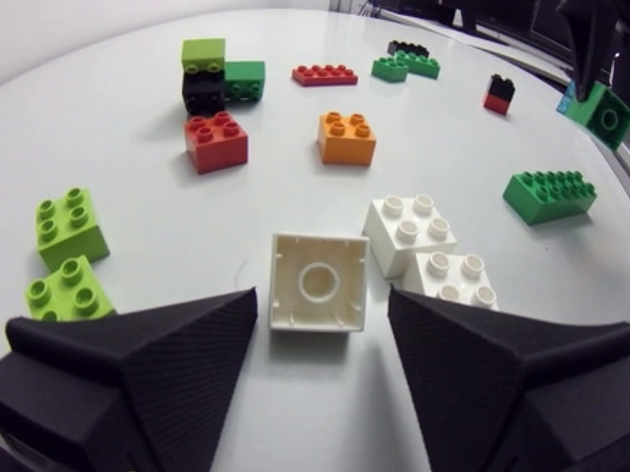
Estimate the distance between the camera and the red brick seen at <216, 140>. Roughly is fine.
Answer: Roughly 17 cm.
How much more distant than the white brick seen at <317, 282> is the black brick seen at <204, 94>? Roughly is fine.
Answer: The black brick seen at <204, 94> is 10 cm farther back.
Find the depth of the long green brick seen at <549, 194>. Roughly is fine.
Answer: I'd estimate 18 cm.
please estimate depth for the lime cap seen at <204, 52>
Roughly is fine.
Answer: Estimated at 19 cm.
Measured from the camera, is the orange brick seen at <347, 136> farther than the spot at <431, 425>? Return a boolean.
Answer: true
